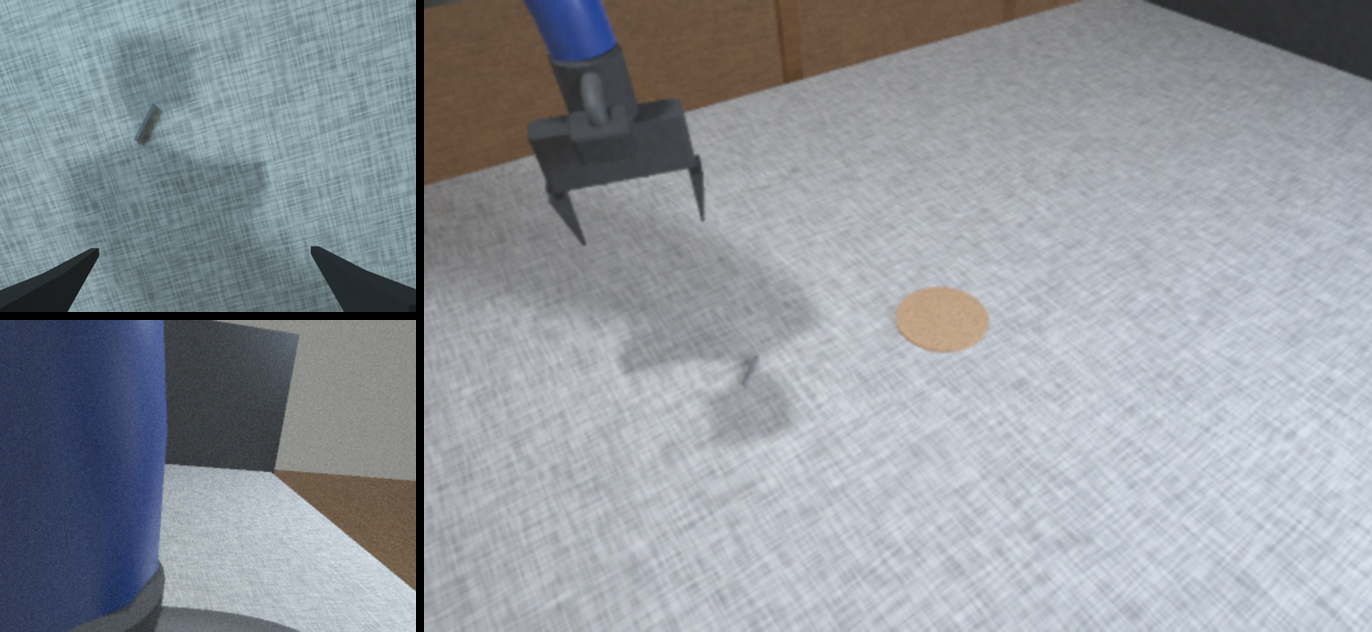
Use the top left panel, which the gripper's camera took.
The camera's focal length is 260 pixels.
### What's the depth of pixel (231, 86) in this frame?
a) 0.38 m
b) 0.27 m
b

### If I'm looking through this camera, how far away is pixel (254, 151)?
a) 0.16 m
b) 0.28 m
b

### From the camera, how far is pixel (89, 178)?
a) 0.14 m
b) 0.28 m
b

### How far is pixel (156, 239) from me, looking through this camera?
a) 0.29 m
b) 0.44 m
a

### Can you tell how far pixel (52, 202) is from the camera?
a) 0.07 m
b) 0.56 m
c) 0.29 m
d) 0.15 m
c

### Estimate the distance that separates pixel (231, 86) and pixel (120, 7).
a) 0.13 m
b) 0.03 m
c) 0.07 m
a

### Guess how far pixel (120, 7) is from the lens.
a) 0.50 m
b) 0.26 m
c) 0.36 m
b

